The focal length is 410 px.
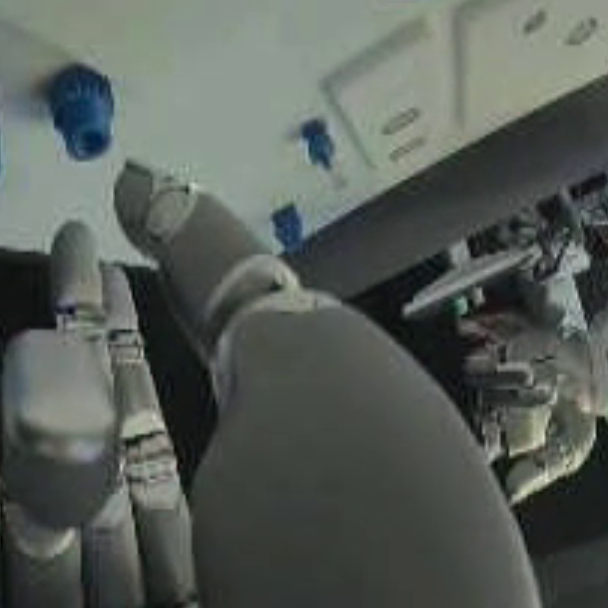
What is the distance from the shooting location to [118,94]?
128 mm

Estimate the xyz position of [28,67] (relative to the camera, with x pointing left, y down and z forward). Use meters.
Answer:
(0.077, -0.060, 0.094)

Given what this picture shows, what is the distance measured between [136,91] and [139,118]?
0.046 feet

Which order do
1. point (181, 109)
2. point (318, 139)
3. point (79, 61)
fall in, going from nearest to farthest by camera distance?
point (79, 61), point (181, 109), point (318, 139)

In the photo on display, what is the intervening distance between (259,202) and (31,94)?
0.167 metres

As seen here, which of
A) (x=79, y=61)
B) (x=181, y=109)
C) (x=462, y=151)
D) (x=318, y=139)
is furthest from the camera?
(x=462, y=151)

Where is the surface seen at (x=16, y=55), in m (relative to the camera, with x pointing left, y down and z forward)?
(0.077, -0.060, 0.088)

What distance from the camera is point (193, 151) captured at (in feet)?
0.594

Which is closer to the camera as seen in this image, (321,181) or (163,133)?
(163,133)

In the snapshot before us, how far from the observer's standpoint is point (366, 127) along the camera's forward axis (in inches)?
8.58

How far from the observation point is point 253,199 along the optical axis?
0.256m

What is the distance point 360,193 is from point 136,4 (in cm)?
23.8

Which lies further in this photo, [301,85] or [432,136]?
[432,136]

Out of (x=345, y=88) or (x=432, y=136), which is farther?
(x=432, y=136)

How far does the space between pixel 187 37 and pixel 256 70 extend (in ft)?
0.120

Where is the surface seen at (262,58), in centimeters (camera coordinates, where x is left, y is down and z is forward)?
(1.3, -7.5, 14.6)

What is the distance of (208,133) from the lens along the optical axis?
0.175 meters

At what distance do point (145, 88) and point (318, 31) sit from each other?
0.219ft

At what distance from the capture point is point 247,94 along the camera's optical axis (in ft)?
0.534

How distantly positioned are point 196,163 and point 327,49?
0.077 m

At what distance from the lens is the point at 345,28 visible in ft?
0.486

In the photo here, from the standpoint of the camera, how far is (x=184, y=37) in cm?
11.9

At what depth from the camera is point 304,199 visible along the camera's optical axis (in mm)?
289
